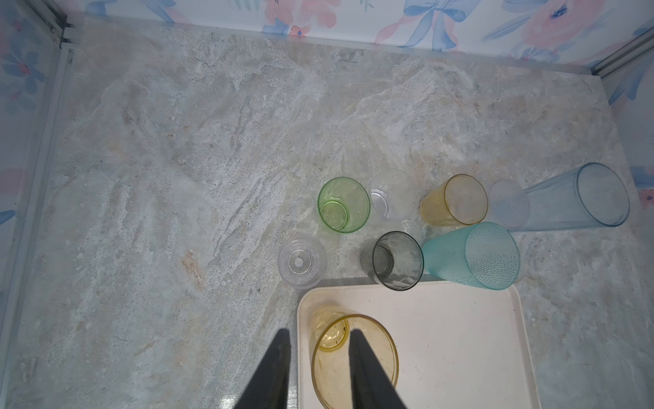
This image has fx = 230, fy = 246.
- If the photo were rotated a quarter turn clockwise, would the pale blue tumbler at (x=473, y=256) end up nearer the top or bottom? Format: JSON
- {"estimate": "bottom"}
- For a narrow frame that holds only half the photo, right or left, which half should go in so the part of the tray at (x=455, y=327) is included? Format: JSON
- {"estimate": "right"}
